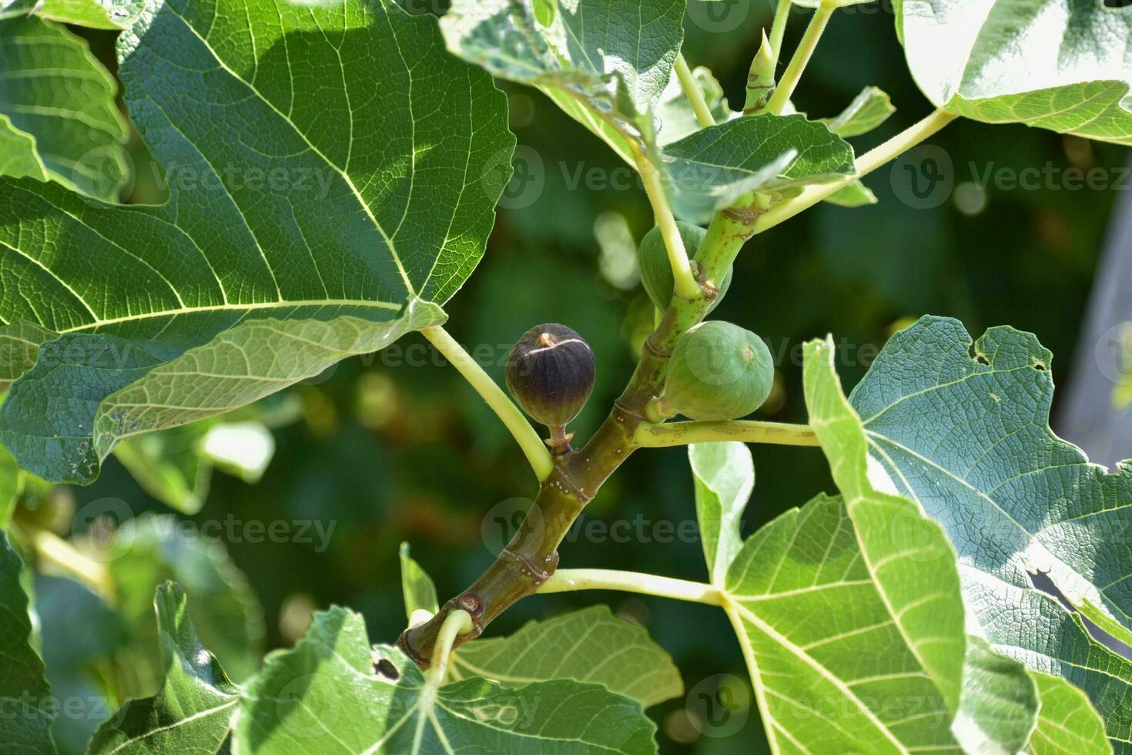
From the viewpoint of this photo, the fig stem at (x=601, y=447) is 49.5 centimeters away.
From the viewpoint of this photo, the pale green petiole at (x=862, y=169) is 48.5 centimeters away.
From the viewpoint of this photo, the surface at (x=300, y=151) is 48.8 centimeters away.
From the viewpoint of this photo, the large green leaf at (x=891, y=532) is 42.0 centimeters away.
